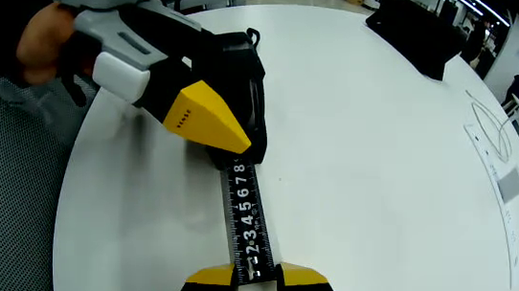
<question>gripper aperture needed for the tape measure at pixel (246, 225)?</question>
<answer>23 millimeters.</answer>
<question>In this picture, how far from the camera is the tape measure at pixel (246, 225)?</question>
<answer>122 millimeters.</answer>
